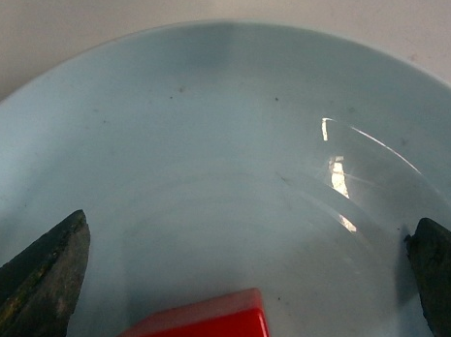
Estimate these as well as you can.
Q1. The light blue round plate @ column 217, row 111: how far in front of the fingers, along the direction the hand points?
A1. About 31 millimetres.

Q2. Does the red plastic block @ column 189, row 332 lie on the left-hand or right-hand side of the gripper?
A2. left

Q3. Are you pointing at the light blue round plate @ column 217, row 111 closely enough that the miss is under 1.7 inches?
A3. Yes

